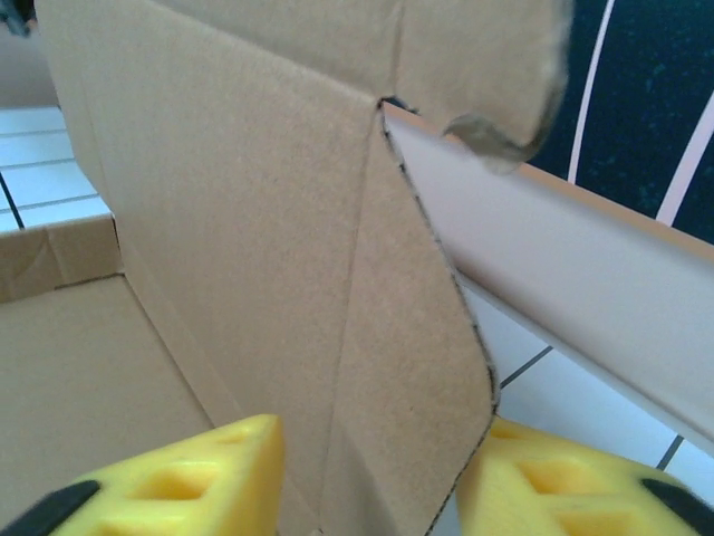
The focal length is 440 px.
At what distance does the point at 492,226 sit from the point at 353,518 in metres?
0.34

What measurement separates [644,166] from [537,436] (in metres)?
0.30

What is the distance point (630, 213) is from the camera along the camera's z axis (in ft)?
1.05

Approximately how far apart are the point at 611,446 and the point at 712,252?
0.14 m

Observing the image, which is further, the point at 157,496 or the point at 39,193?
the point at 39,193

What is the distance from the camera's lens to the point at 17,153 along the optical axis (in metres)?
0.50

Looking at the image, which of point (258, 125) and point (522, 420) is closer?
point (258, 125)

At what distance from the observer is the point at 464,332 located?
6.5cm

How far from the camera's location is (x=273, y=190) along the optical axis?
0.10 metres

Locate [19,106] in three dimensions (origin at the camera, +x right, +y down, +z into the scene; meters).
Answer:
(-0.494, -0.243, 0.640)

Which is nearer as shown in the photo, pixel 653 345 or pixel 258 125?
pixel 258 125

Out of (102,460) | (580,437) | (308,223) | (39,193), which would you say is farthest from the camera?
(39,193)

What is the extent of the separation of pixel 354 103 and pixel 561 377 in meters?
0.32

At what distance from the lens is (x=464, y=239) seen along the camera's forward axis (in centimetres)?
44.1

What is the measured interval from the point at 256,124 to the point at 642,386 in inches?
14.12

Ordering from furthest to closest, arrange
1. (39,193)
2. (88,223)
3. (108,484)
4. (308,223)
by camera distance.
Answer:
(39,193)
(88,223)
(308,223)
(108,484)

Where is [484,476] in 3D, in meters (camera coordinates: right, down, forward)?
(0.020, 0.032, 0.069)

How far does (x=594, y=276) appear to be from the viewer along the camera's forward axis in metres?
0.35

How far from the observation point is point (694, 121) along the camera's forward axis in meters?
0.28

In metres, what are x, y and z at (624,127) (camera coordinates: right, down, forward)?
(0.190, -0.103, 0.310)

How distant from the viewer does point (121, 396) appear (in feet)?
0.85

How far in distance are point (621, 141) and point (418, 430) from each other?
12.55 inches

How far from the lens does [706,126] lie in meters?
0.28
